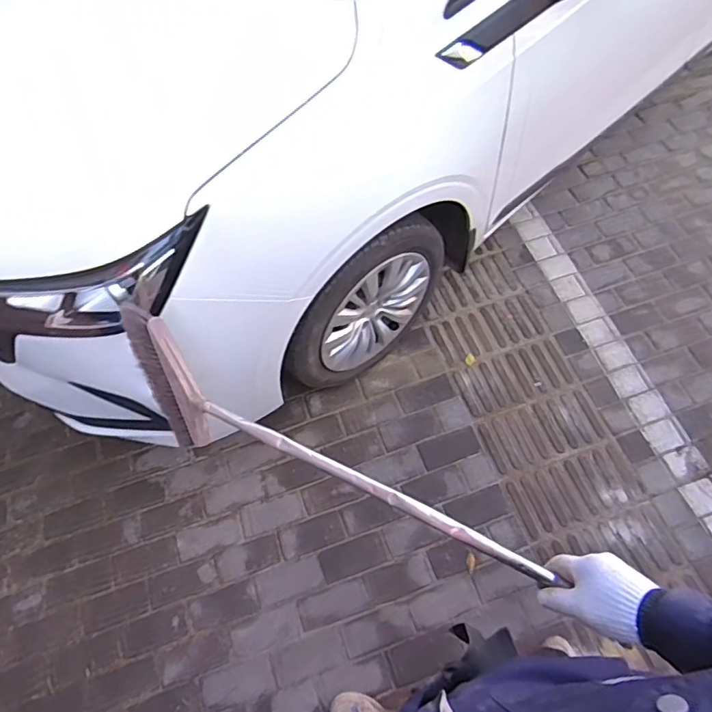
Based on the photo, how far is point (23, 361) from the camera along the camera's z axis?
1.27 m

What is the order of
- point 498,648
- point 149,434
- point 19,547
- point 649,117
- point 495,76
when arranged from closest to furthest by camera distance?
point 498,648 → point 495,76 → point 149,434 → point 19,547 → point 649,117

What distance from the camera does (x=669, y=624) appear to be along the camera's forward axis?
54.2cm

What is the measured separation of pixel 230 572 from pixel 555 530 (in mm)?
946

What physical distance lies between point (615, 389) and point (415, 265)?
772 mm

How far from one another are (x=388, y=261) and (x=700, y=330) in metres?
1.12

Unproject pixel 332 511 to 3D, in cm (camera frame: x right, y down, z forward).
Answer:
(-7.1, 46.8, 157.0)

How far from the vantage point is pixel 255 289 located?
1.11m

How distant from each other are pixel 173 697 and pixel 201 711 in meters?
0.09

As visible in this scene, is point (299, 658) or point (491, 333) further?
point (491, 333)

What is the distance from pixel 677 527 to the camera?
1.48m

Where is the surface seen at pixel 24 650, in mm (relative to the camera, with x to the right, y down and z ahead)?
(-920, 816, 1446)

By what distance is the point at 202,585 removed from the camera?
149.6cm

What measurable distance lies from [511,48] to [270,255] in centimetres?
68.9

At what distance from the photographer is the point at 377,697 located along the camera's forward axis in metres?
1.34

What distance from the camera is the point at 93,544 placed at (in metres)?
1.58

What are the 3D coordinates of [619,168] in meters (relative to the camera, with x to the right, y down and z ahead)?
(1.041, -0.741, 2.060)

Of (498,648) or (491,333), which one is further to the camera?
(491,333)

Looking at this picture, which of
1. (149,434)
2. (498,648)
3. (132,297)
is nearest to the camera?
(498,648)

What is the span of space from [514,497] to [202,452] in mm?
974

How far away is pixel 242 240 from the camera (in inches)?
41.89

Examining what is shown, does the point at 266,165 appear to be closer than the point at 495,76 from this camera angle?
Yes

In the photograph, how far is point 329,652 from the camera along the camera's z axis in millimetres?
1390
